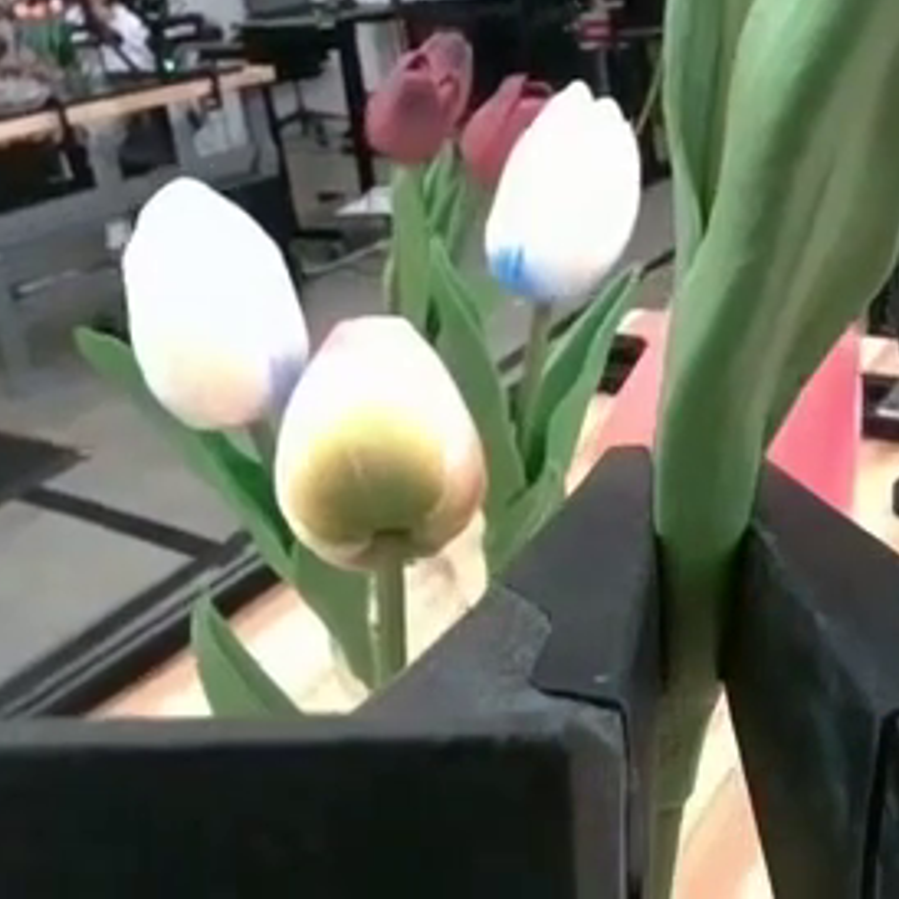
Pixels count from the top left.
How wide does the white tulip at column 218, row 323 measure? Answer in cm. Digits only. 3
How long is the white tulip at column 218, row 323 physically? Answer in cm. Digits only. 5
Find which of the large green leaf at column 224, row 460 and the white tulip at column 218, row 323 lies farther from the camera. large green leaf
